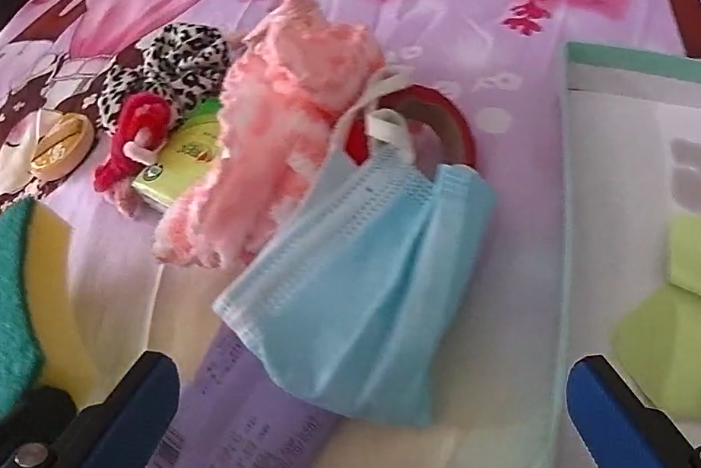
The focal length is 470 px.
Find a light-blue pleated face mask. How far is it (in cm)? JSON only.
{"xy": [345, 305], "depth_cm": 13.5}
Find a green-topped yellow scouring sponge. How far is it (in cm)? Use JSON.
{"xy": [16, 322], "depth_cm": 12.3}
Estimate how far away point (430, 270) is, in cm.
14.2
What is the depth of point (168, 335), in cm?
17.9
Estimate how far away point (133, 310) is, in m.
0.188
